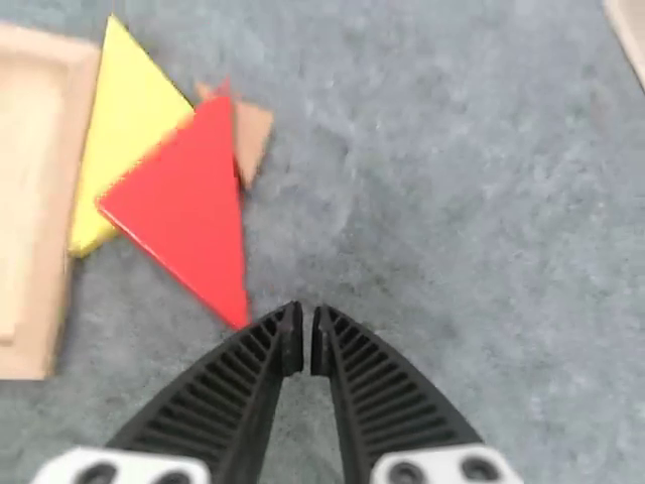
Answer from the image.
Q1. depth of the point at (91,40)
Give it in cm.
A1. About 18.7 cm.

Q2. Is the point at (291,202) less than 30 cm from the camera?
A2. Yes.

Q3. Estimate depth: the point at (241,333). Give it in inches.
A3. About 4.3 in.

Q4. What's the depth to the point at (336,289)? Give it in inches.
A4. About 7.5 in.

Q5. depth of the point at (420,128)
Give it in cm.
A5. About 23.0 cm.

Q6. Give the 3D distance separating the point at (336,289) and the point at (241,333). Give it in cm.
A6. About 8.3 cm.

